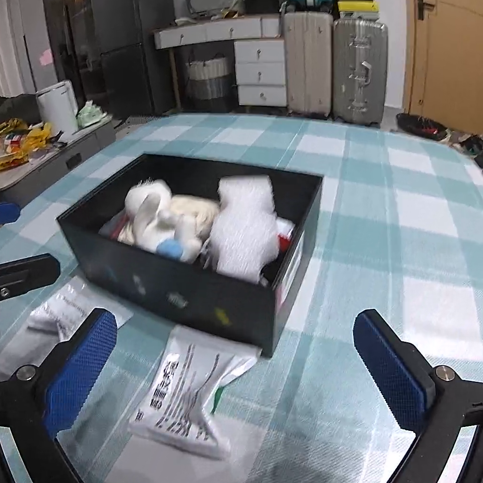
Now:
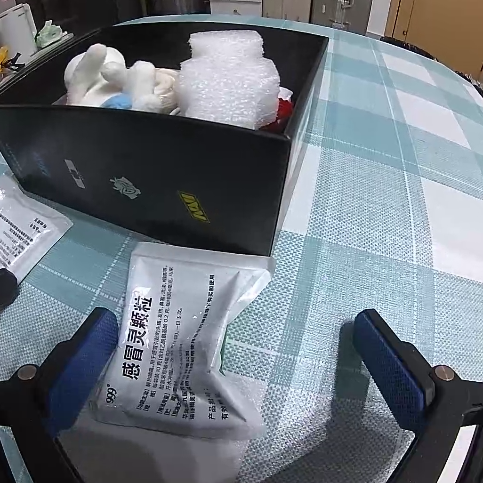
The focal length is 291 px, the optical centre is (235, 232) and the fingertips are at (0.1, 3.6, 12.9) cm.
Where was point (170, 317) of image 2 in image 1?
[188, 375]
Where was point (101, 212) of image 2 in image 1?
[154, 308]
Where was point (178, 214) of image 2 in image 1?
[212, 317]
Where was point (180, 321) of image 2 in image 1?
[193, 379]
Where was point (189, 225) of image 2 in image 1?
[218, 324]
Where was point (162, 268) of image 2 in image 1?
[188, 345]
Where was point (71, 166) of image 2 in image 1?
[136, 280]
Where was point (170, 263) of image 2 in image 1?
[194, 343]
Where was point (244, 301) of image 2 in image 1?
[234, 373]
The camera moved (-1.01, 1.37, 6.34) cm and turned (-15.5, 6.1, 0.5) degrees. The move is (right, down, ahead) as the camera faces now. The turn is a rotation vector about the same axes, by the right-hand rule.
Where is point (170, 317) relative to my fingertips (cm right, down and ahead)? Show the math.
Same point in image 1: (188, 375)
Lens distortion: too large to triangulate
Depth ≈ 11.1 cm
Right of the camera ≈ -2.6 cm
Down from the camera ≈ 3.4 cm
From the fingertips = (right, down, depth) − fingertips = (-2.6, 3.4, 11.1) − (0.1, 3.6, 12.9) = (-2.7, -0.2, -1.8) cm
Would the fingertips close on that exact spot? maybe
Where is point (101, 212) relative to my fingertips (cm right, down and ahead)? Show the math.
Same point in image 1: (154, 308)
Lens distortion: too large to triangulate
Depth ≈ 14.2 cm
Right of the camera ≈ -7.1 cm
Down from the camera ≈ -1.1 cm
From the fingertips = (right, down, depth) − fingertips = (-7.1, -1.1, 14.2) − (0.1, 3.6, 12.9) = (-7.2, -4.7, 1.3) cm
Would the fingertips close on that exact spot? no
